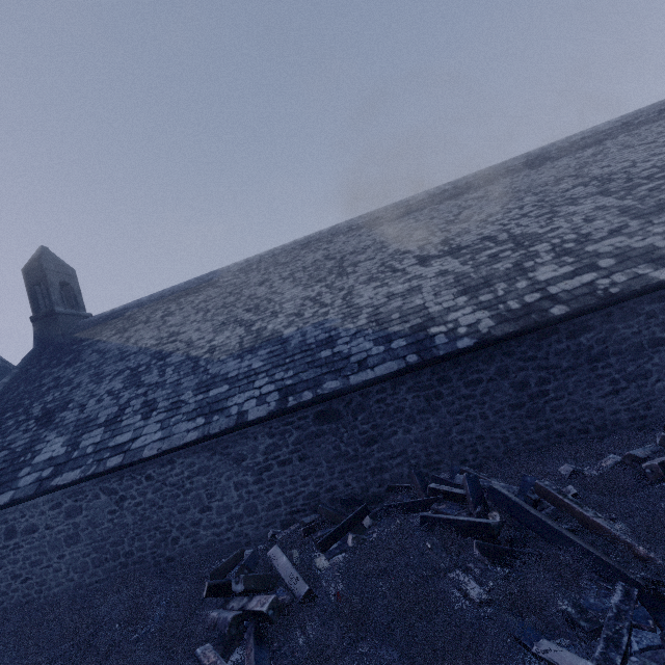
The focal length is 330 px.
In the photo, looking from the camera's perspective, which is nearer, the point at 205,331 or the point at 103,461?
the point at 103,461

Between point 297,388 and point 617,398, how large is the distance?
6.73 metres

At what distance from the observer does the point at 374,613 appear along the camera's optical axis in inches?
166

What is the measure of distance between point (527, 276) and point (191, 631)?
951cm

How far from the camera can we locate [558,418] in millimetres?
6930

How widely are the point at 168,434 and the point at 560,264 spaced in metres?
10.3

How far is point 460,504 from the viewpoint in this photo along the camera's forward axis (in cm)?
589

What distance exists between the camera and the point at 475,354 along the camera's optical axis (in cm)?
721

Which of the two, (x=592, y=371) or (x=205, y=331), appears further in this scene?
(x=205, y=331)

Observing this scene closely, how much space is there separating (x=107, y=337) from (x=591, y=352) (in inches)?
613

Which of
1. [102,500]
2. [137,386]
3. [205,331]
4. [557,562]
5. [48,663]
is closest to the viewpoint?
[557,562]

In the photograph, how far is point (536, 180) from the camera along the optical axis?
39.8 ft

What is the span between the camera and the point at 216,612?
16.4 ft

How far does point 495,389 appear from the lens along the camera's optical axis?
7105mm

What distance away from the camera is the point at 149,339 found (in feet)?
39.0

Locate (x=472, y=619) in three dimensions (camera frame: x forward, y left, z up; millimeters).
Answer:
(3607, -1516, -3117)

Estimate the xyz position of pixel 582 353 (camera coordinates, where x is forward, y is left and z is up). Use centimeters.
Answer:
(696, -523, -45)

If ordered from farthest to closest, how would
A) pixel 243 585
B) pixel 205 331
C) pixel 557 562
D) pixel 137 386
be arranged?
pixel 205 331, pixel 137 386, pixel 243 585, pixel 557 562

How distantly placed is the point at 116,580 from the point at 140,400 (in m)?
4.20

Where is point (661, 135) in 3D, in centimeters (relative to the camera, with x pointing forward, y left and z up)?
(1148, -1135, 680)

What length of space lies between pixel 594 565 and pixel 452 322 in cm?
486

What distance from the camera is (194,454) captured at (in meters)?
7.76

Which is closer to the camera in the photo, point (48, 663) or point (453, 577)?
point (453, 577)
